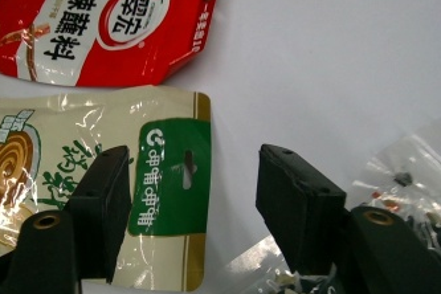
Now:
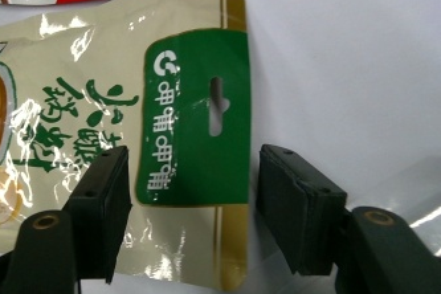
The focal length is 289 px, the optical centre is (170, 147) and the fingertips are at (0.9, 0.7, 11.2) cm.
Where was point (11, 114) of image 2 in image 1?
[35, 164]
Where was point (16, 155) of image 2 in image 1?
[36, 195]
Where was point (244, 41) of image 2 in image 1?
[208, 128]
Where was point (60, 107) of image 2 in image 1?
[74, 162]
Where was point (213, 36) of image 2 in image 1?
[188, 123]
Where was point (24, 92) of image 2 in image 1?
[47, 148]
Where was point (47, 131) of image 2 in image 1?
[62, 179]
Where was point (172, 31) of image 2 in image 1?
[160, 116]
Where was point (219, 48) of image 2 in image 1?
[191, 131]
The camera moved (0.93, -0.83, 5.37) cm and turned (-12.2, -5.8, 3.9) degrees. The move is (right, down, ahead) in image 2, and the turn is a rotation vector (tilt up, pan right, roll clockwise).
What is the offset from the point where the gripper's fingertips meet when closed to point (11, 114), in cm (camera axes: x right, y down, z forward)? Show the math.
In image 1: (35, 164)
Lens distortion: small
Without the rotation = (35, 164) rotated by (12.2, 5.8, -3.9) degrees = (68, 111)
Parallax in x = 68 - 11 = 57 px
Pixels from centre = 68 - 170 = -102 px
Depth = (focal length * move right - pixels from centre * move ahead) / parallax = (289 * 0.93 - (-102) * 5.37) / 57 = (268.77 - (-547.74)) / 57 = 816.51 / 57 = 14.3 cm
Right of the camera = (x - centre x) * depth / focal length = (11 - 170) * 14.3 / 289 = -7.9 cm
Down from the camera = (y - centre y) * depth / focal length = (114 - 147) * 14.3 / 289 = -1.6 cm
Offset = (right, down, depth) - fingertips = (-7.9, -1.6, 14.3) - (0.9, 0.7, 11.2) = (-8.8, -2.3, 3.1) cm
Would the fingertips close on that exact spot? no
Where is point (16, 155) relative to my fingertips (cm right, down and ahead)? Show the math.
In image 1: (36, 195)
Lens distortion: small
Without the rotation = (36, 195) rotated by (12.2, 5.8, -3.9) degrees = (73, 140)
Parallax in x = 73 - 16 = 57 px
Pixels from centre = 73 - 170 = -97 px
Depth = (focal length * move right - pixels from centre * move ahead) / parallax = (289 * 0.93 - (-97) * 5.37) / 57 = (268.77 - (-520.89)) / 57 = 789.66 / 57 = 13.9 cm
Right of the camera = (x - centre x) * depth / focal length = (16 - 170) * 13.9 / 289 = -7.4 cm
Down from the camera = (y - centre y) * depth / focal length = (155 - 147) * 13.9 / 289 = 0.4 cm
Offset = (right, down, depth) - fingertips = (-7.4, 0.4, 13.9) - (0.9, 0.7, 11.2) = (-8.3, -0.3, 2.7) cm
Would the fingertips close on that exact spot? no
